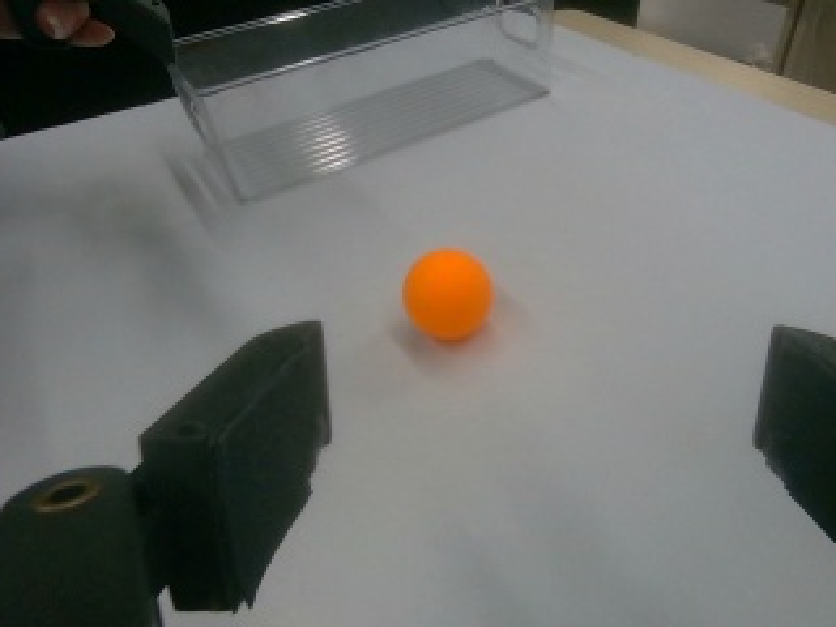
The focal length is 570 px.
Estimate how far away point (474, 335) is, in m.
0.268
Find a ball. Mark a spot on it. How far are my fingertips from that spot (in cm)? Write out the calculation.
Where the fingertips would meet: pixel (535, 346), depth: about 11.2 cm
Ball: pixel (448, 296), depth: about 24.1 cm
Ahead = object depth - fingertip depth = 24.1 - 11.2 = 12.9 cm
Right of the fingertips: about -2.7 cm
Down from the fingertips: about -1.4 cm
Straight-line distance = sqrt(ahead^2 + right^2 + down^2) = sqrt(12.9^2 + (-2.7)^2 + (-1.4)^2) = 13.3 cm
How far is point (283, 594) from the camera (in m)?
0.187
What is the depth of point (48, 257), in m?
0.329
